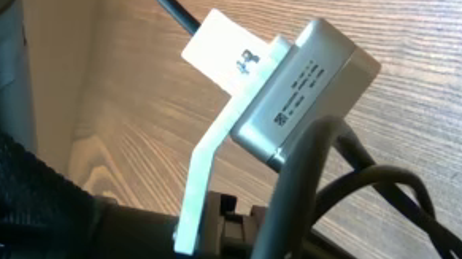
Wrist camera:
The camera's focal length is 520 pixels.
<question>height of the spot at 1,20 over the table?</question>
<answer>8.1 inches</answer>
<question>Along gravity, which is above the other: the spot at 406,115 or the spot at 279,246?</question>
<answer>the spot at 279,246</answer>
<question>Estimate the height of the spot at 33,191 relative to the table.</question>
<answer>7.5 inches</answer>
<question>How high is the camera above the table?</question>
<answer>8.6 inches</answer>
